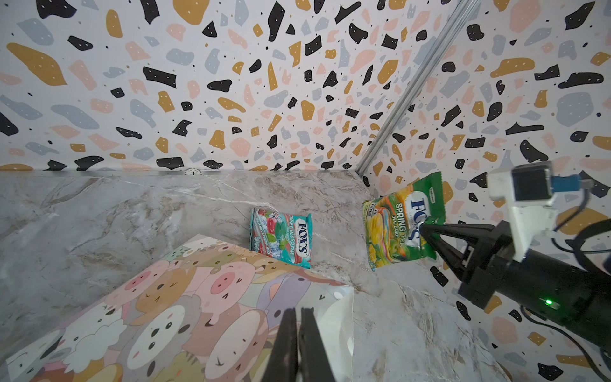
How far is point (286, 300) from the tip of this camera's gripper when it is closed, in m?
0.08

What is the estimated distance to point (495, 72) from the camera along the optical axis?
52.9cm

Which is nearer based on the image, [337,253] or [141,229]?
[141,229]

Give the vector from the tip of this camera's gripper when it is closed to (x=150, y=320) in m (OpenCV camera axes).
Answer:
(-0.142, 0.053, 0.107)

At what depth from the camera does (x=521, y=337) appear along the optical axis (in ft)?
1.73

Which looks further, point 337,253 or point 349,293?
point 337,253

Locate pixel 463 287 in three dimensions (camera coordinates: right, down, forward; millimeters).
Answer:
(187, 92, 246)

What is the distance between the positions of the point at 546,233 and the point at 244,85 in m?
0.54

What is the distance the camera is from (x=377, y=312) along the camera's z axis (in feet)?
1.57

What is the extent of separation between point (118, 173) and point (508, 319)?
39.17 inches

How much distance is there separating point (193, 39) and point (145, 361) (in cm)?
45.5

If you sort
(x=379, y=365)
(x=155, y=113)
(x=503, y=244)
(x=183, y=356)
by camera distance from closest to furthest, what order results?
(x=183, y=356) < (x=503, y=244) < (x=379, y=365) < (x=155, y=113)

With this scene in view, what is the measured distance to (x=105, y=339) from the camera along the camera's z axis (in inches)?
7.80

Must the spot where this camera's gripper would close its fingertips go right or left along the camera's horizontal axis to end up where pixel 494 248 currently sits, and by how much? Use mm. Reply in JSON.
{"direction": "right", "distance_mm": 218}

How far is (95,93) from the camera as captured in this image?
384 millimetres

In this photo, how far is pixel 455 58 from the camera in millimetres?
591

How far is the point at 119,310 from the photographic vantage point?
231mm

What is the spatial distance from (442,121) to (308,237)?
51.9 cm

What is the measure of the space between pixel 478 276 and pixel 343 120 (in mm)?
545

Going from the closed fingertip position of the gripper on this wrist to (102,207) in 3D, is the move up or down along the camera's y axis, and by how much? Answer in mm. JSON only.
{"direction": "up", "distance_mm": 41}

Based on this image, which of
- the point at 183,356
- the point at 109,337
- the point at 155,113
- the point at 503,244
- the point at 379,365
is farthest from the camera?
the point at 155,113

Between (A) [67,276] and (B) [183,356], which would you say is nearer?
(B) [183,356]

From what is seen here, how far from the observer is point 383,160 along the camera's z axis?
0.81 meters

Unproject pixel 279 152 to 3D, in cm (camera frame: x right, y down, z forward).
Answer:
(-7.0, -14.1, 66.3)

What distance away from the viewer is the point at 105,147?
0.45m

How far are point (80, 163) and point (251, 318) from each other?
0.54 meters

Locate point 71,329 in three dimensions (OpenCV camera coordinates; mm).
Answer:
(-243, 126, 224)
